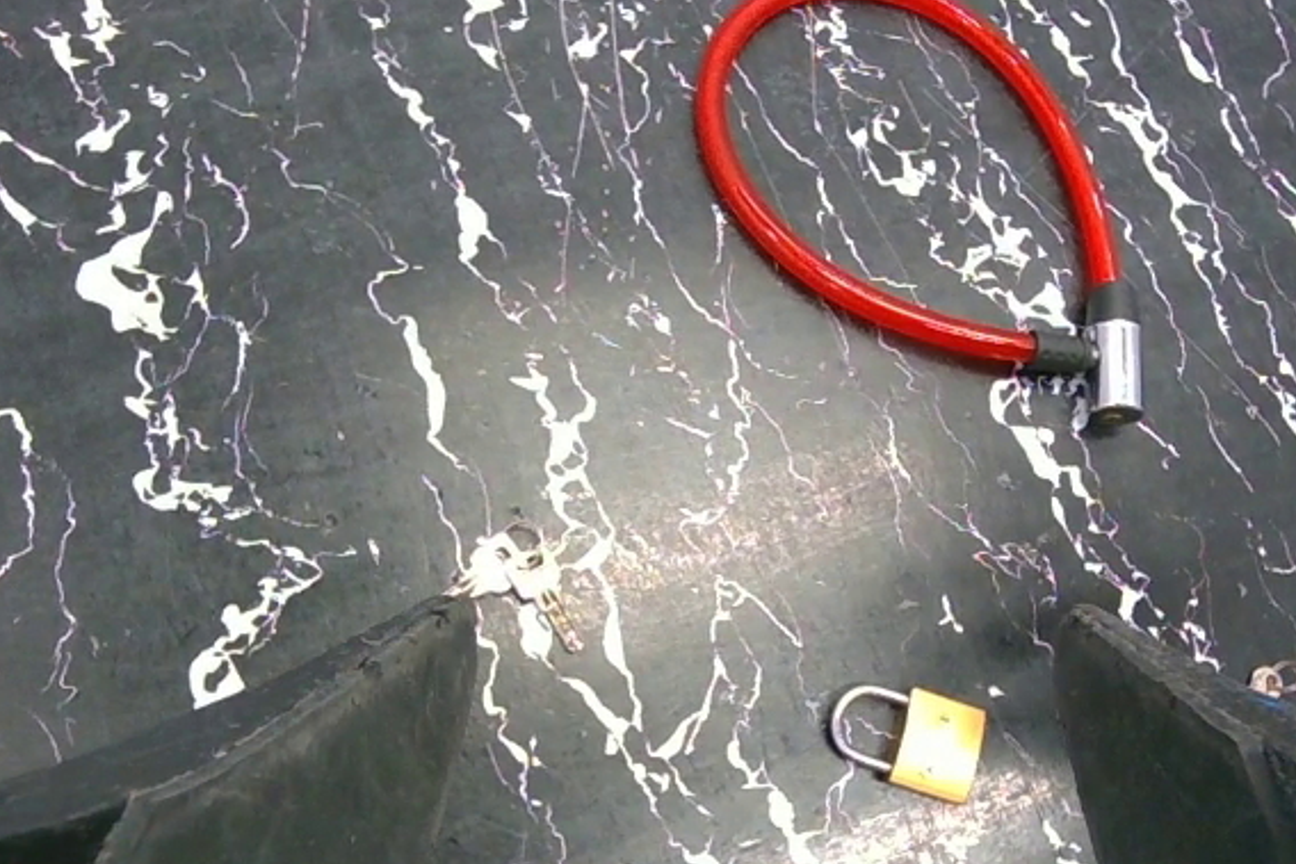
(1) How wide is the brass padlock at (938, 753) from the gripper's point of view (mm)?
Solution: 35 millimeters
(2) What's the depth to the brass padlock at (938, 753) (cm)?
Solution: 36.6 centimeters
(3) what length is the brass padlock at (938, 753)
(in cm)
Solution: 5.7 centimeters
